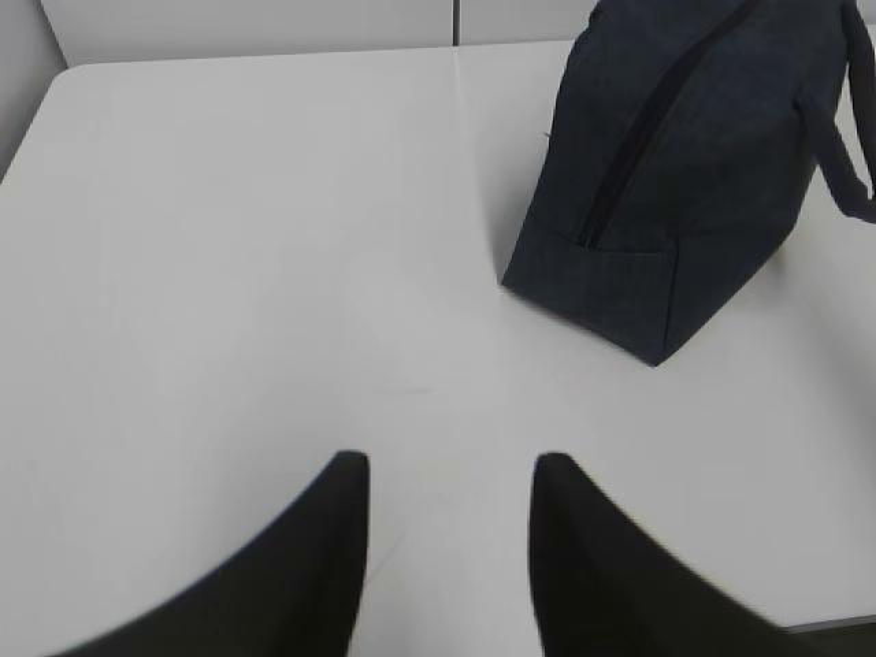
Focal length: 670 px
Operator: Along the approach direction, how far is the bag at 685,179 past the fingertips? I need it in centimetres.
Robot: Approximately 24.9 centimetres
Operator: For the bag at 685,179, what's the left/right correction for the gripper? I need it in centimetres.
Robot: Right: 12.2 centimetres
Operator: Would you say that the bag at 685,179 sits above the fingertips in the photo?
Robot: Yes
